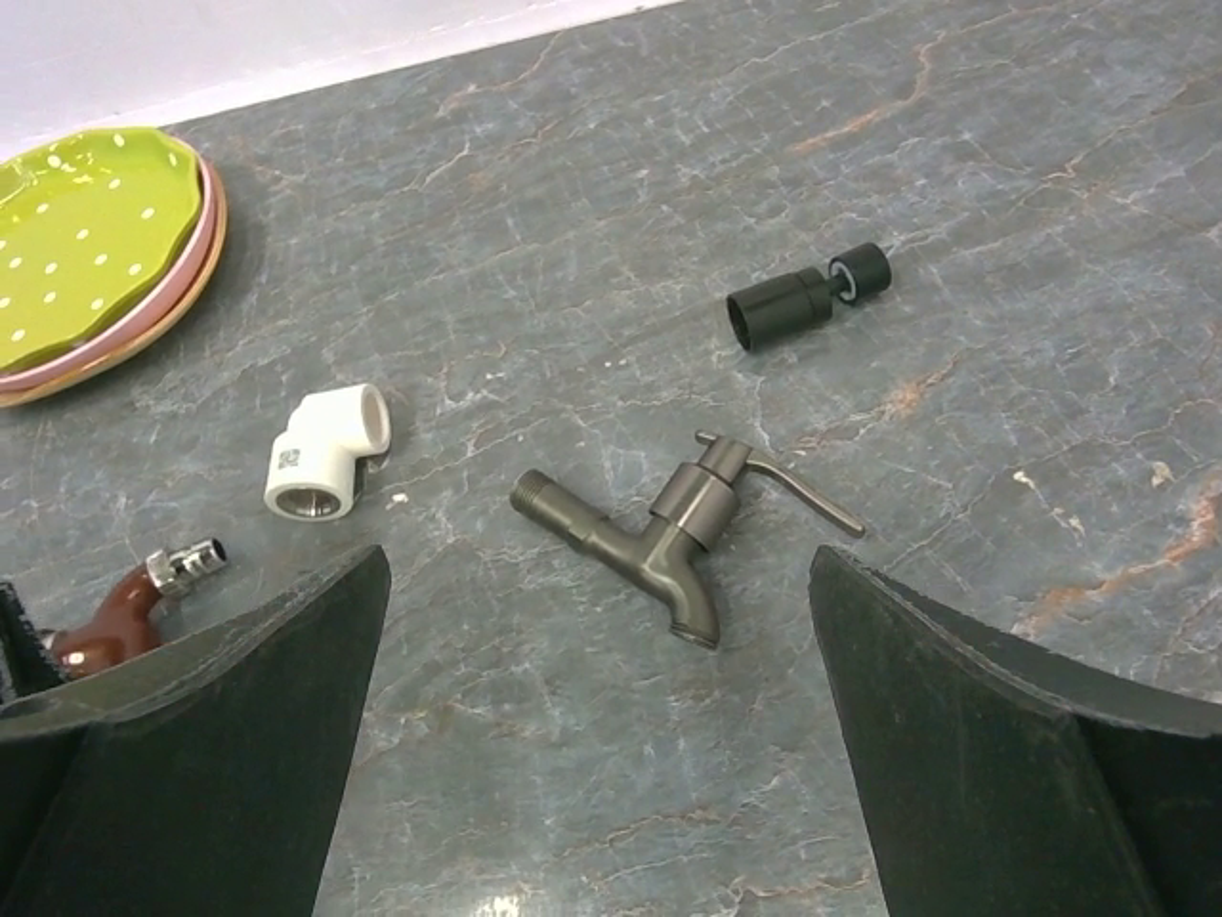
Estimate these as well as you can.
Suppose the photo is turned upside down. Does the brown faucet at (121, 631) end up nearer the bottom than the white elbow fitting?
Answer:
No.
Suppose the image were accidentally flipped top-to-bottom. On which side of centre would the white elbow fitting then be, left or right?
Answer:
Left.
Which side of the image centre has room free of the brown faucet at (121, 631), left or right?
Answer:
Right.
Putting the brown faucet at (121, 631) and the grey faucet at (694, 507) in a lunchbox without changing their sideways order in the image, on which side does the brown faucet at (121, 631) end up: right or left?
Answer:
Left.
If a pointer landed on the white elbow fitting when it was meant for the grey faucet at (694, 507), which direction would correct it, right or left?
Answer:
Right.
